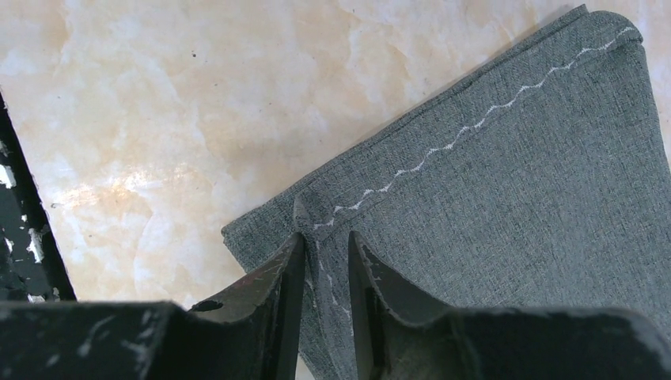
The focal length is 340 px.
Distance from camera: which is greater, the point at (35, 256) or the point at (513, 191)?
The point at (513, 191)
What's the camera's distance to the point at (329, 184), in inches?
6.8 inches
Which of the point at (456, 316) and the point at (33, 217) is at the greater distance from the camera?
The point at (33, 217)
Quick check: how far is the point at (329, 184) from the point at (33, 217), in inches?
5.1 inches
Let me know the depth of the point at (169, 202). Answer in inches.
6.2 inches
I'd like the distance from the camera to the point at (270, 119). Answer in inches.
6.6 inches
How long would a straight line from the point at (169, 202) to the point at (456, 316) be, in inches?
6.0 inches
